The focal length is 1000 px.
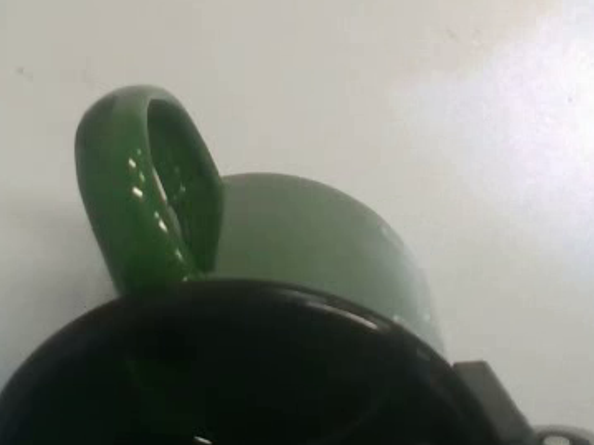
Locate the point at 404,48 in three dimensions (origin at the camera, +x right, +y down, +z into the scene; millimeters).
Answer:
(34, -55, 321)

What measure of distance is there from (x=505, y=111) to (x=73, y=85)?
138 mm

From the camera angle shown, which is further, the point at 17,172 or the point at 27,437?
the point at 17,172

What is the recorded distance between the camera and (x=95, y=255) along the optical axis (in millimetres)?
320

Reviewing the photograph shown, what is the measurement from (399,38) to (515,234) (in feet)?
0.237

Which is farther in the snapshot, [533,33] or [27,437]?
[533,33]

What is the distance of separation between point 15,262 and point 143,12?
90 millimetres

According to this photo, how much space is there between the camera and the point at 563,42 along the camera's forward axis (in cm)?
32.1

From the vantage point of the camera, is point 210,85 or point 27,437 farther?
point 210,85

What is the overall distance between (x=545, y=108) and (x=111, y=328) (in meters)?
0.206

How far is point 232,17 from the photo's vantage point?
32.1cm

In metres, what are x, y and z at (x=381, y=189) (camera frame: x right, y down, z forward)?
(0.027, -0.011, 0.320)

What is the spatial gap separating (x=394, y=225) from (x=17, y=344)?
0.127 m

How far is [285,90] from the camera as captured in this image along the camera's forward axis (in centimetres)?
32.1

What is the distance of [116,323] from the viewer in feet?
0.502

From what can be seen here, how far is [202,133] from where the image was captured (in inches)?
12.62

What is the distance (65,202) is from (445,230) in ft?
0.401

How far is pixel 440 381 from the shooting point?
0.154 metres

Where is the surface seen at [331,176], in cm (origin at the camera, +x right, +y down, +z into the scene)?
(1.1, -1.5, 32.0)

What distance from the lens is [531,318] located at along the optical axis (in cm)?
32.0

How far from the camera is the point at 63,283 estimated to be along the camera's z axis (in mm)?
319
